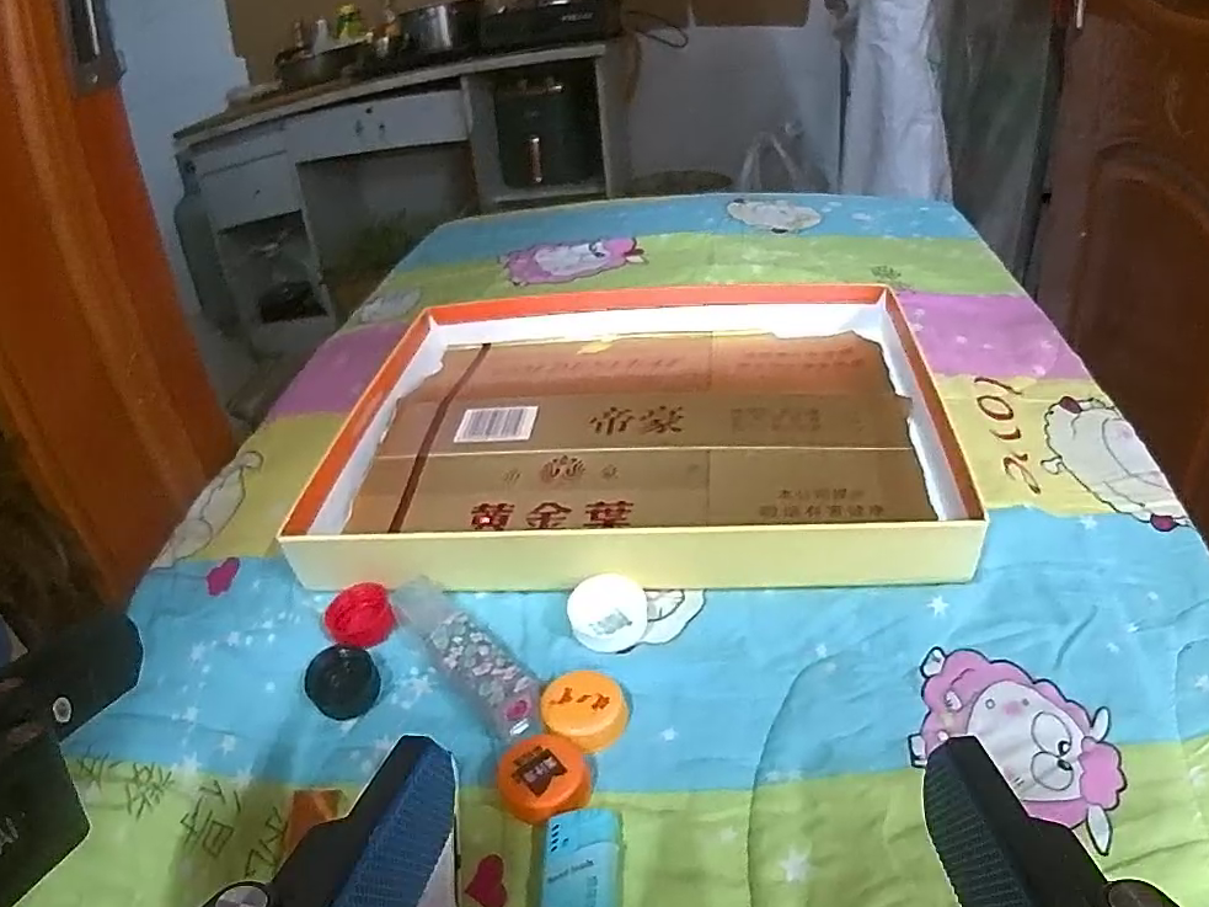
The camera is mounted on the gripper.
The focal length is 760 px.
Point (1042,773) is 0 mm above the tabletop.
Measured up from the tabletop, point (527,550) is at 24 mm.
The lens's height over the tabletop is 220 mm.
